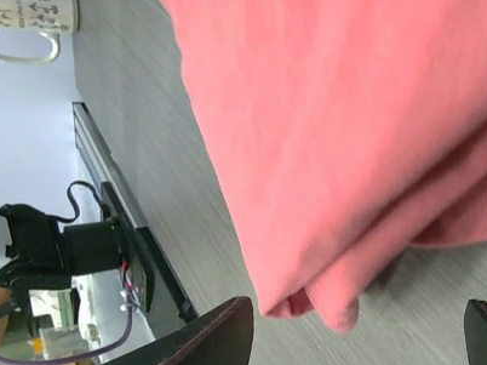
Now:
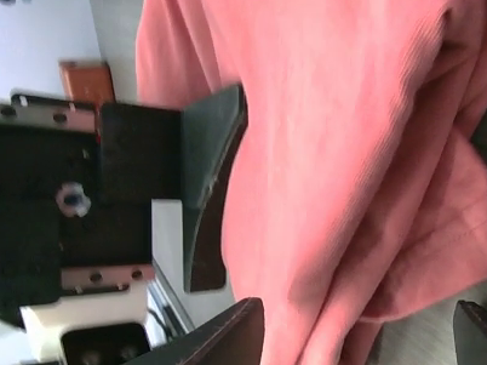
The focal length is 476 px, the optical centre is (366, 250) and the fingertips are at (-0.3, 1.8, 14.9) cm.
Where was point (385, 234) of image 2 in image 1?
[471, 161]
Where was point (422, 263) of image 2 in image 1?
out of view
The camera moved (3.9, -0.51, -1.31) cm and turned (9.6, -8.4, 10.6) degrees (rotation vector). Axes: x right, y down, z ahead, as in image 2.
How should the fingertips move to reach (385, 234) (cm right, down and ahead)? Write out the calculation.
In image 1: (471, 161)
Lens distortion: small
With the camera's turn undone = (471, 161) rotated by (-9.6, 8.4, -10.6) degrees = (532, 215)
Disparity in x = 532 - 385 = 147 px
Pixels from centre = 532 - 366 = 166 px
Depth = (focal length * move right - pixels from centre * move ahead) / disparity = (476 * 3.9 - 166 * (-1.31)) / 147 = (1856.4 - (-217.46)) / 147 = 2073.86 / 147 = 14.1 cm
Right of the camera = (x - centre x) * depth / focal length = (385 - 366) * 14.1 / 476 = 0.6 cm
Down from the camera = (y - centre y) * depth / focal length = (234 - 250) * 14.1 / 476 = -0.5 cm
Offset = (right, down, depth) - fingertips = (0.6, -0.5, 14.1) - (-0.3, 1.8, 14.9) = (0.9, -2.3, -0.8) cm
If I closed now, would that point be between the fingertips? no
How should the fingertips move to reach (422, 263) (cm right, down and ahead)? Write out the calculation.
In image 1: out of view, so can't triangulate
Estimated depth: about 14.9 cm
Right of the camera = (x - centre x) * depth / focal length = (422 - 366) * 14.9 / 476 = 1.8 cm
Down from the camera = (y - centre y) * depth / focal length = (263 - 250) * 14.9 / 476 = 0.4 cm
Offset = (right, down, depth) - fingertips = (1.8, 0.4, 14.9) - (-0.3, 1.8, 14.9) = (2.1, -1.4, 0.0) cm
If I closed now, would that point be between the fingertips? maybe
